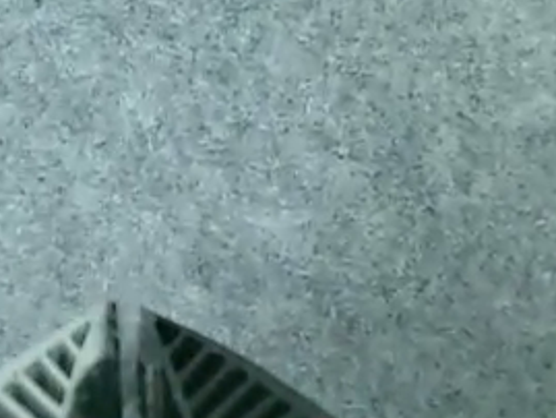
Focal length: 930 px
(1) Does the gap between the lens and the point at x=470, y=197 exceed 100 mm? Reply YES or NO.
Solution: YES
(2) Would the point at x=323, y=87 be more than 200 mm from the camera in this shot? Reply YES or NO.
Solution: YES
(3) Kindly provide the distance between the point at x=222, y=42 and the point at x=151, y=137. (Unit: millimeters)
Solution: 31 mm
(4) Tell me the distance from the viewpoint to the point at x=220, y=50. (Unit: millimeters)
Solution: 245 mm
